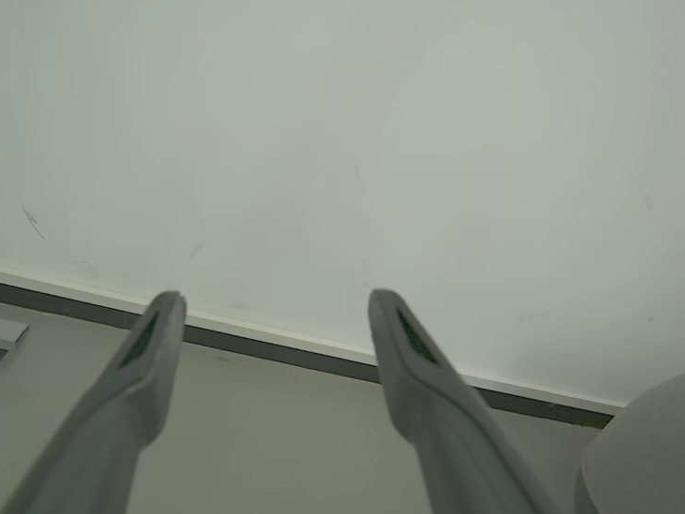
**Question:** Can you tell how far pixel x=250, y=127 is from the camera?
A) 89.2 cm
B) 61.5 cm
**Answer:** B) 61.5 cm

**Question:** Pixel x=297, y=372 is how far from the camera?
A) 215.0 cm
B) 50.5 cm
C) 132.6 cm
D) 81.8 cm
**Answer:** D) 81.8 cm

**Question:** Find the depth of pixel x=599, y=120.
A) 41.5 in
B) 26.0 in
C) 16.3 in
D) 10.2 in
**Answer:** B) 26.0 in

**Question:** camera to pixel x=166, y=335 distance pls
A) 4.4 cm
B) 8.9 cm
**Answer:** B) 8.9 cm

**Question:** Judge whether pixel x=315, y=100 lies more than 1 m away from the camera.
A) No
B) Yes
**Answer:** A) No

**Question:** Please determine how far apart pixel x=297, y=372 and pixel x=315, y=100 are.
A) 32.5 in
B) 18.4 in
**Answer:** B) 18.4 in

